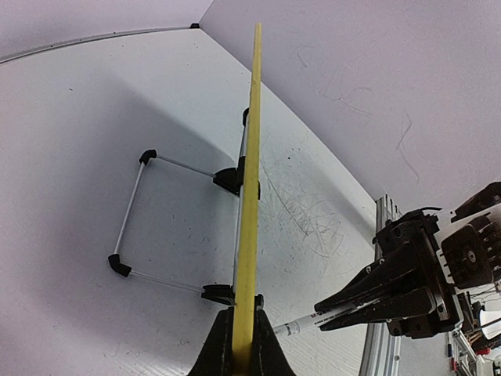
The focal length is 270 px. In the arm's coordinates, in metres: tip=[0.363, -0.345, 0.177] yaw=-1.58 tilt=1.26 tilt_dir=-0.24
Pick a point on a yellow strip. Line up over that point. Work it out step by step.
Yellow strip: pixel (247, 251)
Spot straight below the gripper: (137, 346)
Offset right in the picture ≈ -0.013 m (measured parallel to the ground, though from here the point appears right of the landing spot)
Offset up in the picture ≈ 0.018 m
Picture right, in the arm's axes = (cos(yaw), sin(yaw)) = (cos(-1.58), sin(-1.58)) = (-0.009, -1.000)
Picture up, in the arm's axes = (-sin(yaw), cos(yaw)) = (1.000, -0.009)
Move = offset right * picture right + offset up * picture up = -0.013 * (-0.009, -1.000) + 0.018 * (1.000, -0.009) = (0.018, 0.013) m
Target = tip + move = (0.363, -0.345) + (0.018, 0.013) = (0.381, -0.332) m
Distance to move = sqrt(0.018^2 + 0.013^2) = 0.022 m
Lined up already (within 0.02 m)? 0.022 >= 0.02, so no
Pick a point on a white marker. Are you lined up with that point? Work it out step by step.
White marker: pixel (317, 319)
Spot straight below the gripper: (137, 346)
Offset right in the picture ≈ 0.082 m
Offset up in the picture ≈ 0.016 m
Picture right, in the arm's axes = (cos(yaw), sin(yaw)) = (cos(-1.58), sin(-1.58)) = (-0.009, -1.000)
Picture up, in the arm's axes = (-sin(yaw), cos(yaw)) = (1.000, -0.009)
Move = offset right * picture right + offset up * picture up = 0.082 * (-0.009, -1.000) + 0.016 * (1.000, -0.009) = (0.015, -0.082) m
Target = tip + move = (0.363, -0.345) + (0.015, -0.082) = (0.378, -0.427) m
Distance to move = sqrt(0.015^2 + (-0.082)^2) = 0.083 m
Lined up (within 0.02 m)? 0.083 >= 0.02, so no
